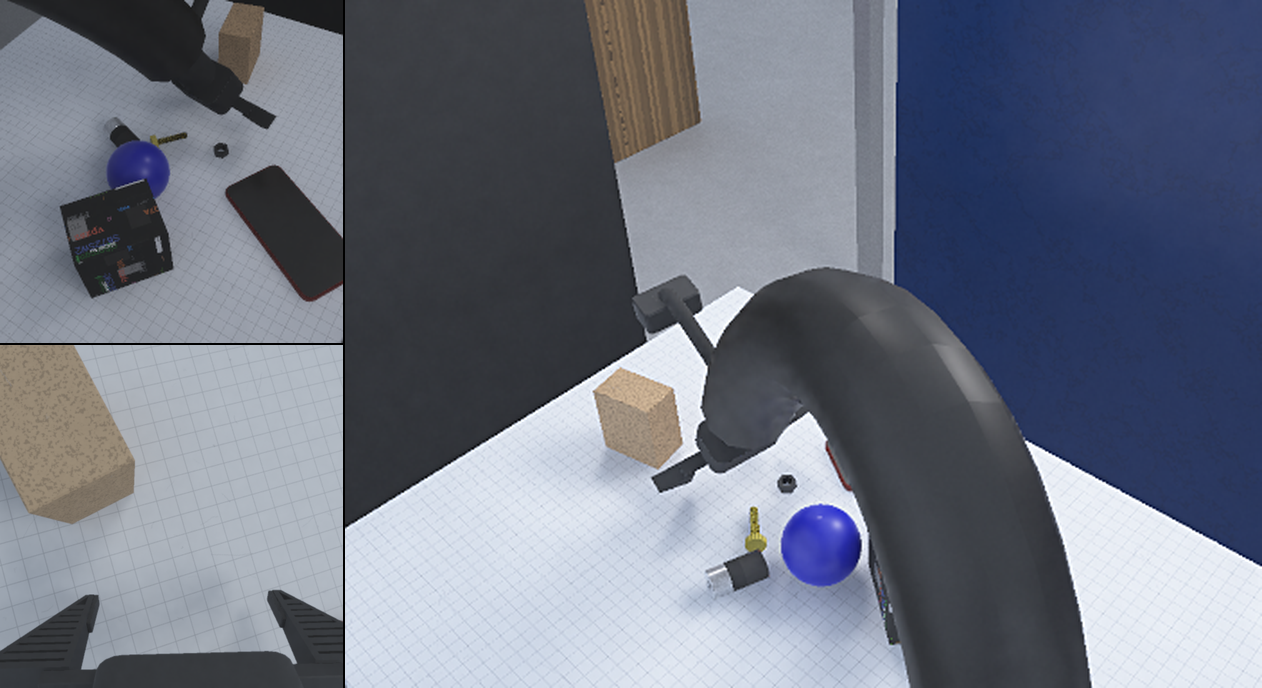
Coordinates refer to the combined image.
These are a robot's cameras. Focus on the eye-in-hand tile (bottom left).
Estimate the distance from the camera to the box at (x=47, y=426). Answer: roughly 4.0 in
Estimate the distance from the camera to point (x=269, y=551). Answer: roughly 7.4 in
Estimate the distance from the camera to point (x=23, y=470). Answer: roughly 3.9 in
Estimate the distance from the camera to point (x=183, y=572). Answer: roughly 7.0 in
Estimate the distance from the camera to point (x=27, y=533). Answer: roughly 6.6 in
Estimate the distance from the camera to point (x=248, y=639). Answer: roughly 7.1 in
